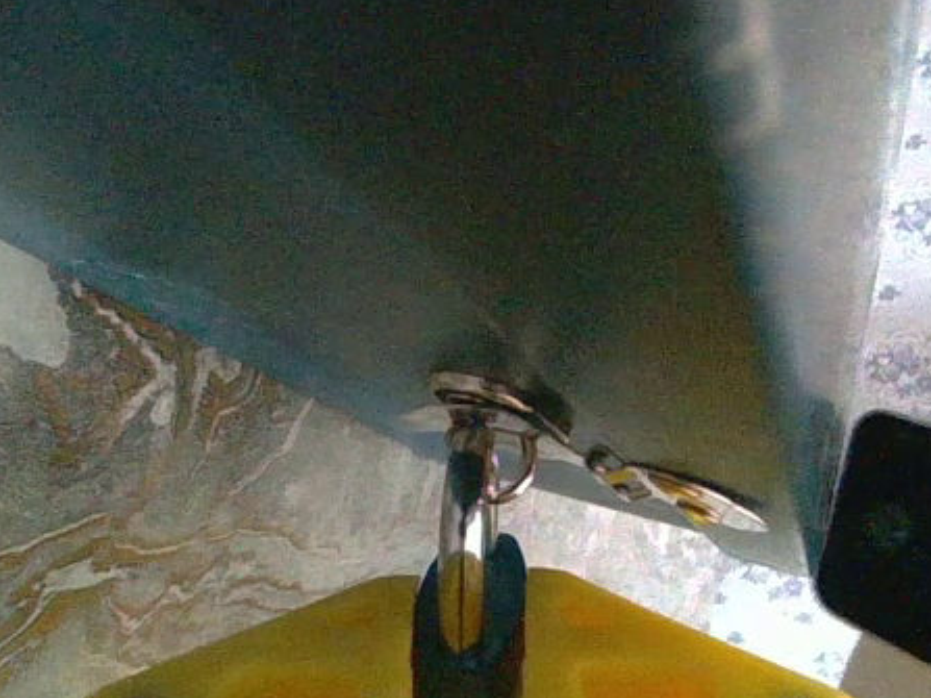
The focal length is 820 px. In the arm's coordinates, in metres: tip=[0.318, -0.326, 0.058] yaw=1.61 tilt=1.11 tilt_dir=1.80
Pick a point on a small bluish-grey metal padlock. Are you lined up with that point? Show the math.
Small bluish-grey metal padlock: at (467, 521)
Going straight down, the gripper lands at: (193, 533)
Offset right in the picture ~ -0.004 m
Offset up in the picture ~ 0.015 m
Picture right, in the arm's axes = (cos(yaw), sin(yaw)) = (cos(1.61), sin(1.61)) = (-0.039, 0.999)
Picture up, in the arm's axes = (-sin(yaw), cos(yaw)) = (-0.999, -0.039)
Move = offset right * picture right + offset up * picture up = -0.004 * (-0.039, 0.999) + 0.015 * (-0.999, -0.039) = (-0.015, -0.005) m
Goal = tip + move = (0.318, -0.326) + (-0.015, -0.005) = (0.303, -0.331) m
Length of the move = sqrt((-0.015)**2 + (-0.005)**2) = 0.016 m
Lined up (within 0.02 m)? 0.016 < 0.02, so yes
